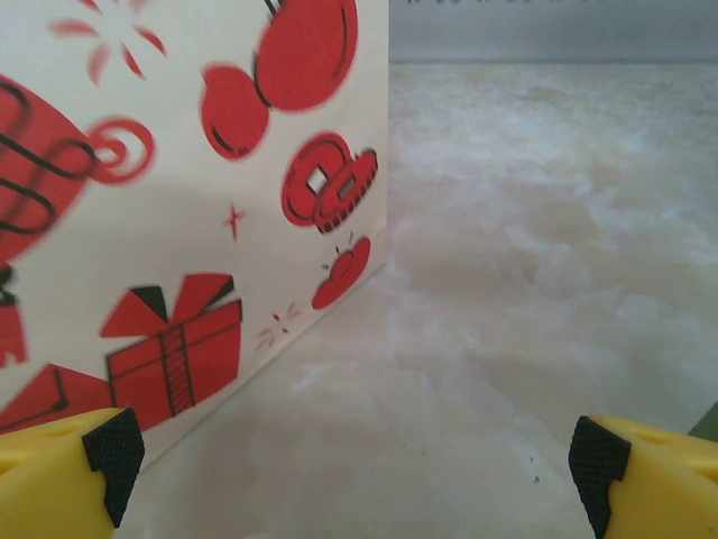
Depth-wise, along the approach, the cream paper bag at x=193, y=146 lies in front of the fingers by 4.4 cm.
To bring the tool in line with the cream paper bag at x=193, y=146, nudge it left.
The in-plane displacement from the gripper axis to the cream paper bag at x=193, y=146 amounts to 4.1 cm left and 5.2 cm up.
